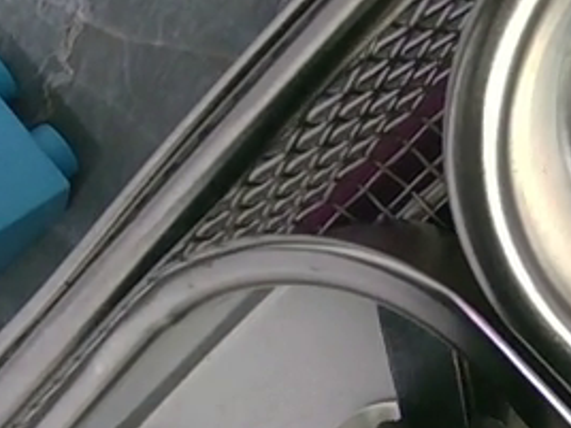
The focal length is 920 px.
Tell me if pixel [512, 50] is beyond 4.4 cm from the camera.
Yes
Depth check: which is nearer the camera, pixel [491, 282] or pixel [420, 426]? Tell me briefly.
Pixel [491, 282] is nearer the lens.
Taking depth into account, what's the distance between pixel [491, 282] and pixel [382, 92]? Tell me briefly.
About 4.5 cm apart.
